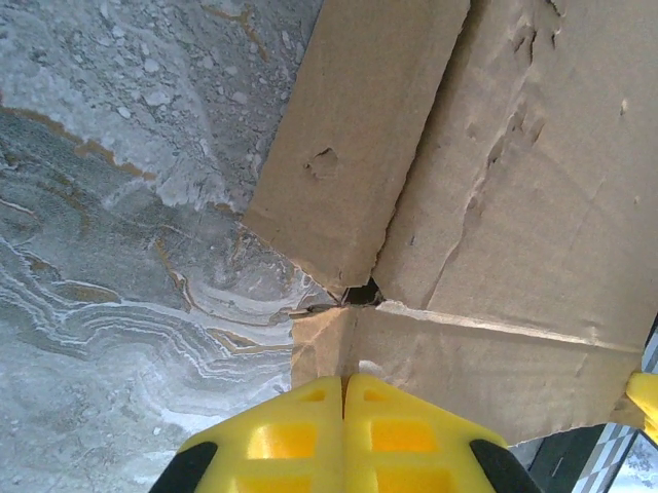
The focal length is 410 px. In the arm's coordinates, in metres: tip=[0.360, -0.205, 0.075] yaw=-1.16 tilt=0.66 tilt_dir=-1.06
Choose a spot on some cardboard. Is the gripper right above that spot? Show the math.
Cardboard: at (517, 257)
Spot straight below the gripper: (233, 299)
Gap right in the picture ≈ 0.070 m
Gap up in the picture ≈ 0.018 m
Picture right, in the arm's axes = (cos(yaw), sin(yaw)) = (cos(-1.16), sin(-1.16)) = (0.399, -0.917)
Picture up, in the arm's axes = (-sin(yaw), cos(yaw)) = (0.917, 0.399)
Move = gap right × picture right + gap up × picture up = 0.070 × (0.399, -0.917) + 0.018 × (0.917, 0.399) = (0.044, -0.057) m
Goal = tip + move = (0.360, -0.205) + (0.044, -0.057) = (0.404, -0.262) m
Length of the move = √(0.044² + (-0.057)²) = 0.072 m
Lined up (within 0.02 m)? 0.072 ≥ 0.02, so no
